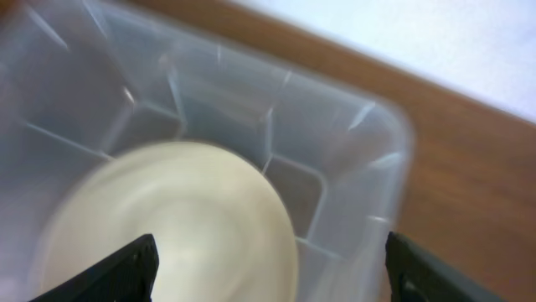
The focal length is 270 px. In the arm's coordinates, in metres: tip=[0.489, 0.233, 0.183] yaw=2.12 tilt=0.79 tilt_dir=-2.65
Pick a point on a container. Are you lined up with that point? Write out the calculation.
Container: at (86, 108)
Where the gripper would land if lowered vertically: (255, 252)
Gap right in the image ≈ -0.198 m
Gap up in the image ≈ 0.152 m
Image right, in the arm's axes = (cos(yaw), sin(yaw)) = (cos(2.12), sin(2.12)) = (-0.522, 0.853)
Image up, in the arm's axes = (-sin(yaw), cos(yaw)) = (-0.853, -0.522)
Move = gap right * image right + gap up * image up = -0.198 * (-0.522, 0.853) + 0.152 * (-0.853, -0.522) = (-0.026, -0.248) m
Target = tip + move = (0.489, 0.233) + (-0.026, -0.248) = (0.463, -0.015) m
Length of the move = sqrt((-0.026)^2 + (-0.248)^2) = 0.249 m
Lined up (within 0.02 m)? 0.249 >= 0.02, so no
